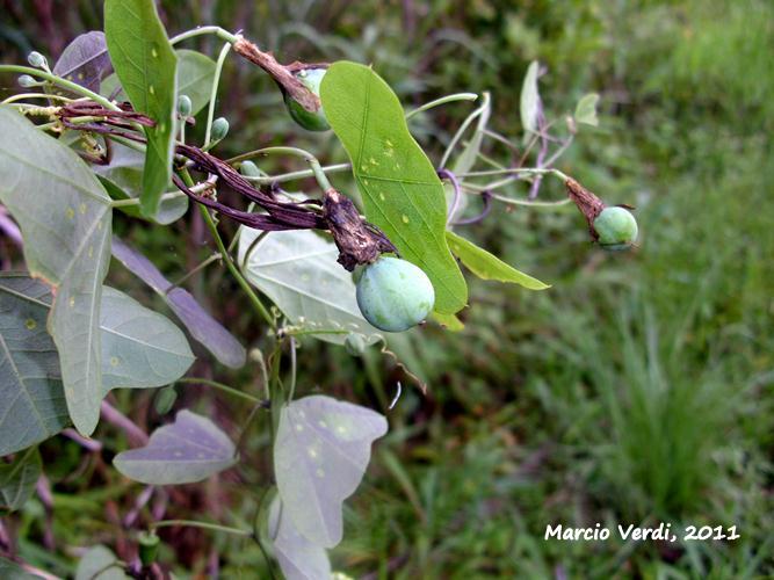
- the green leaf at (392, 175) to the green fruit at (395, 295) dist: 2.1 centimetres.
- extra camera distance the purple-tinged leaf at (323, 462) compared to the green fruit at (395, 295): 5.3 centimetres.
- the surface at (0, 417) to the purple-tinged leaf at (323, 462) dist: 7.0 centimetres.
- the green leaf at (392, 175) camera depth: 19.4 centimetres.
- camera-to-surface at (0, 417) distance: 20.7 centimetres.
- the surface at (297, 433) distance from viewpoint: 24.3 centimetres.
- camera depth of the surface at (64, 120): 20.4 centimetres.
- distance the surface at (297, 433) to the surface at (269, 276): 3.6 centimetres.
